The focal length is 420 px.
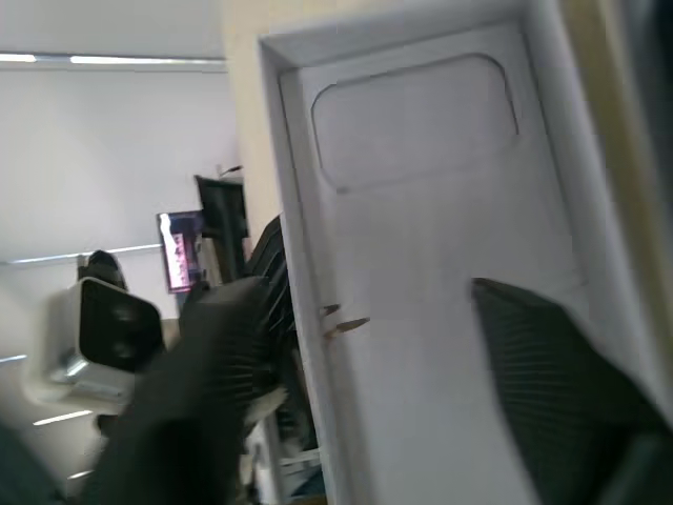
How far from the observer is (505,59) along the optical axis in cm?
13.0

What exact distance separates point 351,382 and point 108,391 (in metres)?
0.103

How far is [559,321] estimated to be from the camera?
73 millimetres

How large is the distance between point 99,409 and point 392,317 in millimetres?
129

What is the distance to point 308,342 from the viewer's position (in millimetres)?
125

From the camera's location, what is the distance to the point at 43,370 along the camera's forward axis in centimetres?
15.6

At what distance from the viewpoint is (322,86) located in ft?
0.451

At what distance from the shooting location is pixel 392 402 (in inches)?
5.05

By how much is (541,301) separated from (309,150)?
86 mm

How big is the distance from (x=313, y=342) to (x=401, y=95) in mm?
84

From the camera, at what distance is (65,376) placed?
157 millimetres

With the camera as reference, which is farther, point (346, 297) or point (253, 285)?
point (346, 297)

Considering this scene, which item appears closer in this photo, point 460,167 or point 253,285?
point 253,285

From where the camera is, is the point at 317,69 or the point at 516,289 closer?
the point at 516,289

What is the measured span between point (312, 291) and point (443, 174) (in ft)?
0.183

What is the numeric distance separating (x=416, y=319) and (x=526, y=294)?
0.157 feet

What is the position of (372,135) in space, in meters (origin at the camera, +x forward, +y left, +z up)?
(0.135, -0.013, 0.038)

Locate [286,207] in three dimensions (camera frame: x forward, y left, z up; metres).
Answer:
(0.124, 0.013, 0.013)

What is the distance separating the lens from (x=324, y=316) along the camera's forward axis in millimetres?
133

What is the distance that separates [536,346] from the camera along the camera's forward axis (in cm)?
7.3

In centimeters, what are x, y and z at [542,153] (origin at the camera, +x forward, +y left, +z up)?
(12.8, -6.6, 3.1)
